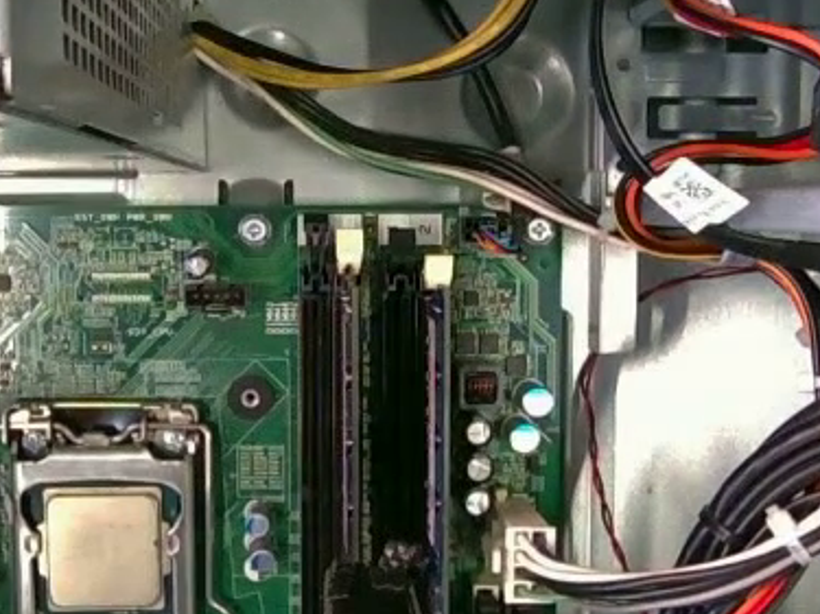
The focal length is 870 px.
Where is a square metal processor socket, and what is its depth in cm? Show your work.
Pixel: (103, 534)
Endpoints: (102, 488), (102, 610)
Span in pixels = 610 - 488 = 122 px
Real span: about 3.2 cm
Depth = focal length * real span / span in pixels = 870 * 3.2 / 122 = 22.8 cm
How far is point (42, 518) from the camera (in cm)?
22.1
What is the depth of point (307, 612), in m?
0.224
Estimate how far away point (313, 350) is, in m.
0.219
